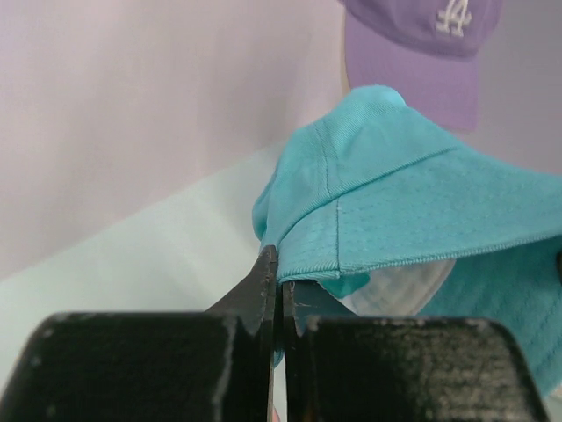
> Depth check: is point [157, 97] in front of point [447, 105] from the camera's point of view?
No.
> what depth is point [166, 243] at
Approx. 59.3 cm.
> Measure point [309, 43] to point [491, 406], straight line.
Approx. 71.2 cm.
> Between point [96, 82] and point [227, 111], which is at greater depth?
Point [227, 111].
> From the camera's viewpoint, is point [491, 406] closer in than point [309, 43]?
Yes.
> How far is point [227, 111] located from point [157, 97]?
Approx. 14.2 cm.
